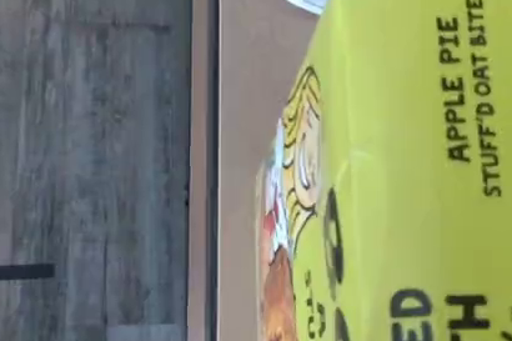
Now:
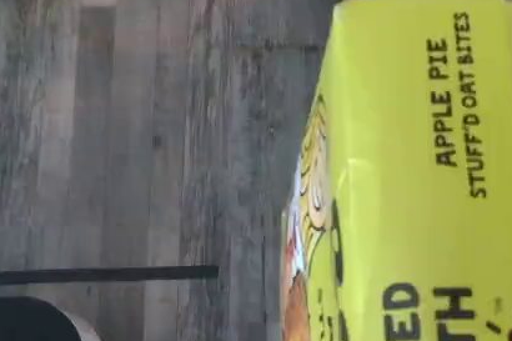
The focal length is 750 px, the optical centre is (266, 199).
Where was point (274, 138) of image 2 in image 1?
[121, 125]
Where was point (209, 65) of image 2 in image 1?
[48, 43]
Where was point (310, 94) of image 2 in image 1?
[160, 78]
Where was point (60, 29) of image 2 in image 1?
out of view
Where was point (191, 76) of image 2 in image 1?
[28, 55]
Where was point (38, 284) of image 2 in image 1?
out of view
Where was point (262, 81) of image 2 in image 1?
[108, 63]
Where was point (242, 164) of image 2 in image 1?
[84, 152]
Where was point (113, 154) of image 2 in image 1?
out of view
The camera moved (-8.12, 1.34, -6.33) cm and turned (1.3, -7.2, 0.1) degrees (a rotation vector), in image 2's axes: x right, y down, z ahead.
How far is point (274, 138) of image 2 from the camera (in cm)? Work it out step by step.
In image 1: (121, 125)
Lens distortion: small
Corrected for the turn = (121, 125) rotated by (-1.3, 7.2, -0.1) degrees = (217, 143)
Shift in x = 217 - 274 = -57 px
Pixels from centre = 217 - 266 = -49 px
Depth = (focal length · move right - pixels from centre · move ahead) / shift = (750 · (-8.12) - (-49) · (-6.33)) / (-57) = (-6090 - 310.17) / (-57) = -6400.17 / (-57) = 112.3 cm
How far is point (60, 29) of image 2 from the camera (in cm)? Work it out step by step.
In image 1: out of view, so can't triangulate
Depth by eye ≈ 117.4 cm
